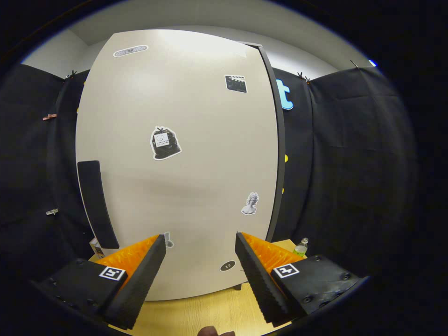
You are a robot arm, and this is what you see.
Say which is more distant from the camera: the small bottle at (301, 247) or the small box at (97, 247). The small bottle is more distant.
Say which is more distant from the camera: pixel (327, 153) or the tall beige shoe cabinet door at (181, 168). Pixel (327, 153) is more distant.
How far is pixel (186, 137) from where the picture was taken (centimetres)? The camera is 22.6cm from pixel (186, 137).
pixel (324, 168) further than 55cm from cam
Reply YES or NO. YES
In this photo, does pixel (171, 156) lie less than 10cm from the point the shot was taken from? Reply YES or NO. NO
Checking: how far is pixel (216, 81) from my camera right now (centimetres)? Somewhere near 23.5cm.
